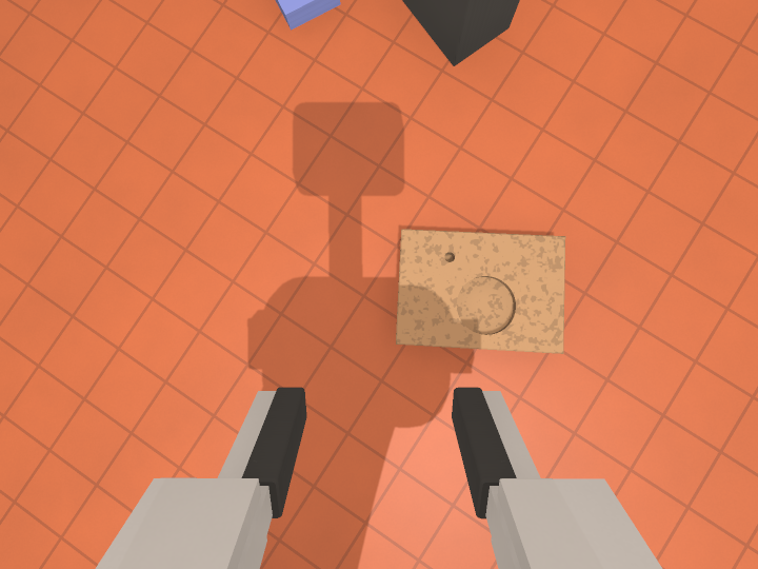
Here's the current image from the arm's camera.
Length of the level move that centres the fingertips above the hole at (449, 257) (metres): 0.060
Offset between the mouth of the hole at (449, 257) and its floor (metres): 0.006
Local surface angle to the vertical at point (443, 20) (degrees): 0
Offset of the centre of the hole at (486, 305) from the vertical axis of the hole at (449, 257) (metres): 0.027
